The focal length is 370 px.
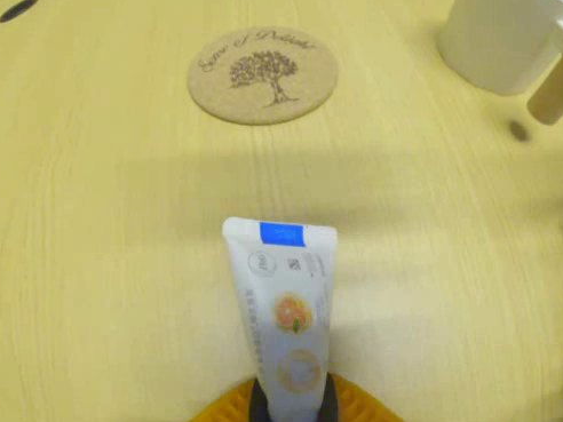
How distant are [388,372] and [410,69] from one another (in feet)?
0.708

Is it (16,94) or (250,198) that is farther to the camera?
(16,94)

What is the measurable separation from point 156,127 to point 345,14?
0.593 ft

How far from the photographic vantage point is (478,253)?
173mm

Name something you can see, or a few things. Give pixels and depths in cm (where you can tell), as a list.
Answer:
- round wooden desktop (42,225): 18.3 cm
- white toothpaste tube (283,304)
- round cork coaster (262,74): 21.9 cm
- cup (505,22): 16.6 cm

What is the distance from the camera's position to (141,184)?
0.192 meters

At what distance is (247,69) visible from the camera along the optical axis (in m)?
0.221

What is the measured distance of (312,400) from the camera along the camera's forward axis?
4.22 inches

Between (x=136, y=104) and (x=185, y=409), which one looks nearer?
(x=185, y=409)

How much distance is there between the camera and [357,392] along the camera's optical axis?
12.1 cm

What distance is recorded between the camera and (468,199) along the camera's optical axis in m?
0.186

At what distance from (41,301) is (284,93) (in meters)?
0.196

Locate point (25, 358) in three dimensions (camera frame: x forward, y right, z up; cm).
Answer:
(15.2, -14.4, -8.9)

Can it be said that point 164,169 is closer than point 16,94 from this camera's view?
Yes

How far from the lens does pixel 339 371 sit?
0.152 meters

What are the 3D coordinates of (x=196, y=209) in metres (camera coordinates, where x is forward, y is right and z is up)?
(0.185, -0.044, 0.001)

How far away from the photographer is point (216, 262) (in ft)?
0.571

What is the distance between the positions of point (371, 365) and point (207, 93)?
0.642ft
